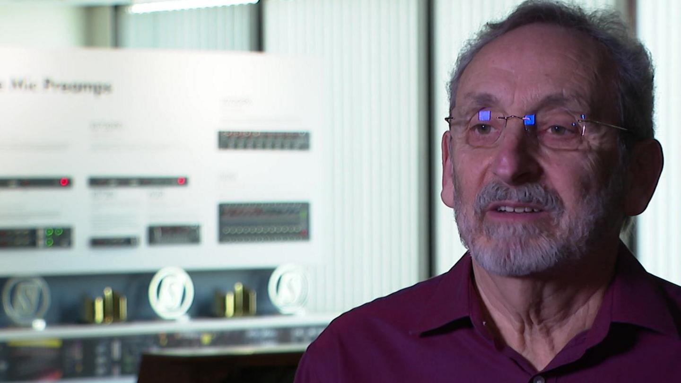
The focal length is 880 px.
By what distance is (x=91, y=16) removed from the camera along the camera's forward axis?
5.43 metres

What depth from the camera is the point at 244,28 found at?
17.6ft

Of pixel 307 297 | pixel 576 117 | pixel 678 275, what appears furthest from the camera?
pixel 307 297

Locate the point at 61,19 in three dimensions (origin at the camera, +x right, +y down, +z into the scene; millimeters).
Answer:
(-1641, -1013, 5148)

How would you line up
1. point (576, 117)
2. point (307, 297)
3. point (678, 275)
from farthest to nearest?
1. point (307, 297)
2. point (678, 275)
3. point (576, 117)

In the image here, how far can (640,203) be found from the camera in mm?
1366

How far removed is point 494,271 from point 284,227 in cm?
319

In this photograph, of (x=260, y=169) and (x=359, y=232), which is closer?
(x=260, y=169)

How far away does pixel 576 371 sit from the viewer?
1210mm

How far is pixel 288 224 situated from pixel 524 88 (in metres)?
3.18

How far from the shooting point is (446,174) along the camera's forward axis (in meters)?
1.44

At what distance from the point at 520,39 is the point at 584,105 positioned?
0.46 feet

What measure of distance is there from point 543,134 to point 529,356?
0.32m

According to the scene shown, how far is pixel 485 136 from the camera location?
1289 mm

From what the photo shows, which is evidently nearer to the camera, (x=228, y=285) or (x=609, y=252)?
(x=609, y=252)

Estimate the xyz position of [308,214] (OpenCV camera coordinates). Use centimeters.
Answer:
(-16, 12, 442)

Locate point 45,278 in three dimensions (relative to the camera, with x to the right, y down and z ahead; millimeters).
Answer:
(-1392, 412, 4137)

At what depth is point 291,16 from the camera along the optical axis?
5.15 m

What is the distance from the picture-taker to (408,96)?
5.16 meters

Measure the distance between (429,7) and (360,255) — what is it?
152 cm

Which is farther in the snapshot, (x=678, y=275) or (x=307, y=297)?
(x=307, y=297)

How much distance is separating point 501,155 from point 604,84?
213mm

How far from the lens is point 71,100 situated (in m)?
4.04
